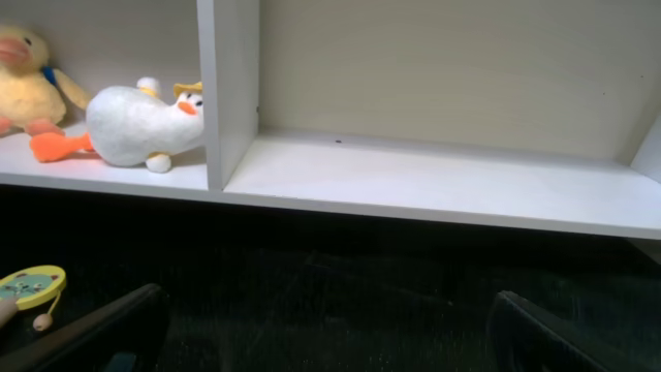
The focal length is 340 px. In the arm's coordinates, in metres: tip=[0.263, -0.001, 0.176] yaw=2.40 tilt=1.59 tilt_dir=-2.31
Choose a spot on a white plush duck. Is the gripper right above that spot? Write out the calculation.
White plush duck: at (139, 123)
Going straight down, the gripper lands: below the image
Gap right in the image ~ -0.172 m
Gap up in the image ~ 0.216 m
Image right, in the arm's axes = (cos(yaw), sin(yaw)) = (cos(2.40), sin(2.40)) = (-0.737, 0.675)
Image up, in the arm's axes = (-sin(yaw), cos(yaw)) = (-0.675, -0.737)
Move = gap right * image right + gap up * image up = -0.172 * (-0.737, 0.675) + 0.216 * (-0.675, -0.737) = (-0.019, -0.275) m
New position = tip + move = (0.263, -0.001) + (-0.019, -0.275) = (0.244, -0.276) m
Length of the move = sqrt((-0.019)**2 + (-0.275)**2) = 0.276 m
Lined up (within 0.02 m)? 0.276 >= 0.02, so no
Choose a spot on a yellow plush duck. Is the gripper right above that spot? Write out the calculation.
Yellow plush duck: at (29, 88)
Going straight down, the gripper lands: below the image
Gap right in the image ~ -0.326 m
Gap up in the image ~ 0.288 m
Image right, in the arm's axes = (cos(yaw), sin(yaw)) = (cos(2.40), sin(2.40)) = (-0.737, 0.675)
Image up, in the arm's axes = (-sin(yaw), cos(yaw)) = (-0.675, -0.737)
Move = gap right * image right + gap up * image up = -0.326 * (-0.737, 0.675) + 0.288 * (-0.675, -0.737) = (0.046, -0.432) m
New position = tip + move = (0.263, -0.001) + (0.046, -0.432) = (0.309, -0.433) m
Length of the move = sqrt(0.046**2 + (-0.432)**2) = 0.434 m
Lined up (within 0.02 m)? 0.434 >= 0.02, so no
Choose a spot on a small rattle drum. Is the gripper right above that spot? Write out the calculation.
Small rattle drum: at (30, 286)
Going straight down, the gripper lands: below the image
Gap right in the image ~ -0.245 m
Gap up in the image ~ 0.135 m
Image right, in the arm's axes = (cos(yaw), sin(yaw)) = (cos(2.40), sin(2.40)) = (-0.737, 0.675)
Image up, in the arm's axes = (-sin(yaw), cos(yaw)) = (-0.675, -0.737)
Move = gap right * image right + gap up * image up = -0.245 * (-0.737, 0.675) + 0.135 * (-0.675, -0.737) = (0.089, -0.265) m
New position = tip + move = (0.263, -0.001) + (0.089, -0.265) = (0.352, -0.266) m
Length of the move = sqrt(0.089**2 + (-0.265)**2) = 0.280 m
Lined up (within 0.02 m)? 0.280 >= 0.02, so no
